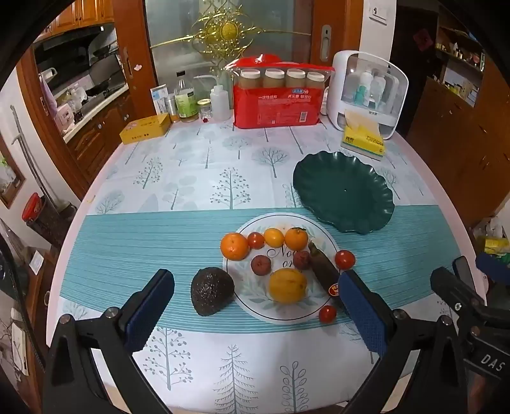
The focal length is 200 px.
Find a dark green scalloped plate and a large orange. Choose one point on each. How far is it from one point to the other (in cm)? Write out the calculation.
Dark green scalloped plate: pixel (342, 190), depth ≈ 40.1 cm
Large orange: pixel (234, 247), depth ≈ 29.6 cm
Offset in the image plane ≈ 24.9 cm
Depth offset = 40.1 - 29.6 = 10.5 cm
Straight-line distance = √(offset in the image plane² + depth offset²) = √(24.9² + 10.5²) = 27.0 cm
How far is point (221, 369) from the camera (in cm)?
21.0
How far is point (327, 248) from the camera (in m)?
0.327
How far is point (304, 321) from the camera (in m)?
0.254
